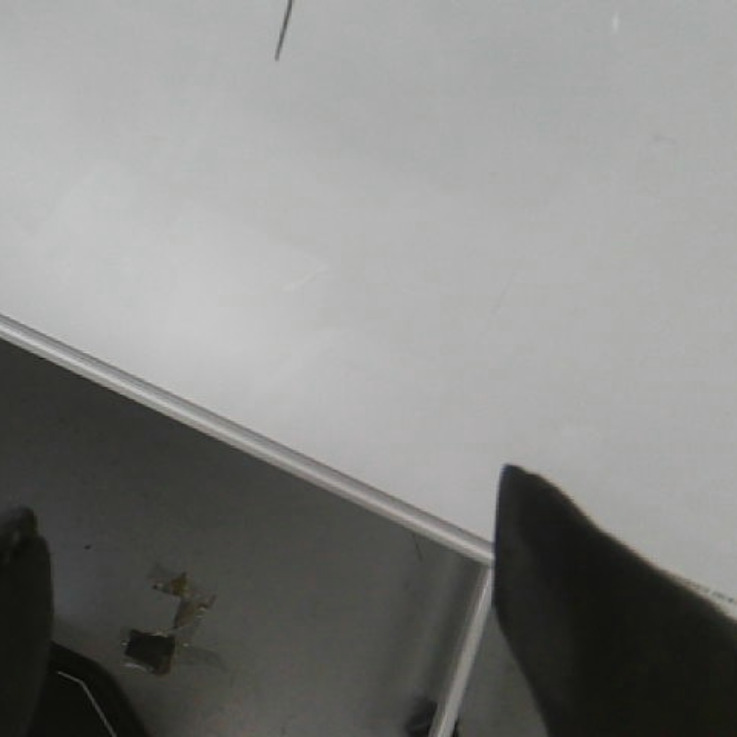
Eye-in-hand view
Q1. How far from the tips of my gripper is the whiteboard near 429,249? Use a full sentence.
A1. The gap between the jaw tips and the whiteboard near 429,249 is about 26.3 centimetres.

